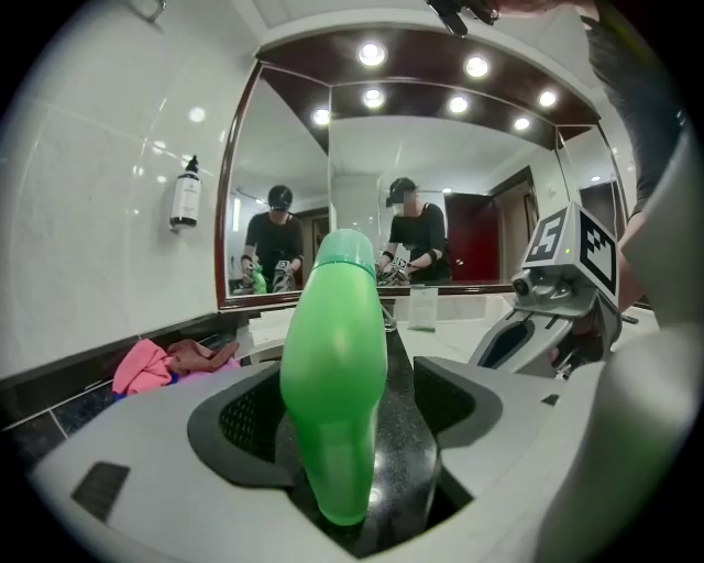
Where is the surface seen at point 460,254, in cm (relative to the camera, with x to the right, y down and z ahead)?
(128.8, -27.2, 170.3)

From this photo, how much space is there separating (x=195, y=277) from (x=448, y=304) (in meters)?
0.811

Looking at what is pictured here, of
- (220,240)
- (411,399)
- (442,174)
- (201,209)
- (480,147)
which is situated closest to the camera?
(411,399)

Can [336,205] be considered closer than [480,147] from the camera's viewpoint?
No

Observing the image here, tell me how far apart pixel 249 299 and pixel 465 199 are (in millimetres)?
2307

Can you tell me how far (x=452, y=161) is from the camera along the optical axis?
133.2 centimetres

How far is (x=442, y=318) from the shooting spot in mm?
574

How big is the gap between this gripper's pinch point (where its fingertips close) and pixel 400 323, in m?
0.513

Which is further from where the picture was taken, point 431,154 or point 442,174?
point 442,174

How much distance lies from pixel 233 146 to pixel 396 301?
2.560 feet

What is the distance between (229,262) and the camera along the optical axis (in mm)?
436

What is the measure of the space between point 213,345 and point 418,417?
0.460 m

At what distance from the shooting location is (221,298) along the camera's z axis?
413mm

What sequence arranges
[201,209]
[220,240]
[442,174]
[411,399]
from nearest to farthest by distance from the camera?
[411,399], [201,209], [220,240], [442,174]

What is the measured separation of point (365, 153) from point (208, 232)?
1599mm

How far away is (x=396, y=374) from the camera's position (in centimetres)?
29.9

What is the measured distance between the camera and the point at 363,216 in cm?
193.6

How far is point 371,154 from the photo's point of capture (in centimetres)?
141.3

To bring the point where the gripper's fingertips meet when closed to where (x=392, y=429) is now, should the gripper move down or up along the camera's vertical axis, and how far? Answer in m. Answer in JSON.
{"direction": "down", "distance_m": 0.151}

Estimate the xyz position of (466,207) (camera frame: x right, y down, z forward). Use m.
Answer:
(1.403, -0.844, 1.646)

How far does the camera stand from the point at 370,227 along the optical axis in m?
1.954

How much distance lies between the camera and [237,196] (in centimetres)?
44.3

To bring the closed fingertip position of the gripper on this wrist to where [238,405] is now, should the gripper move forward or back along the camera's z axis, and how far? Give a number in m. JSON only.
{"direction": "back", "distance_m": 0.052}

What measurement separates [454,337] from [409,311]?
0.550 ft

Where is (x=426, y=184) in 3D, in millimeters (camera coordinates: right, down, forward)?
(983, -1199, 1840)

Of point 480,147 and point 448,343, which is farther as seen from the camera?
point 480,147

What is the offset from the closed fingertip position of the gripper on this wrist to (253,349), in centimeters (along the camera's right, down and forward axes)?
(-21.5, 10.1, 20.4)
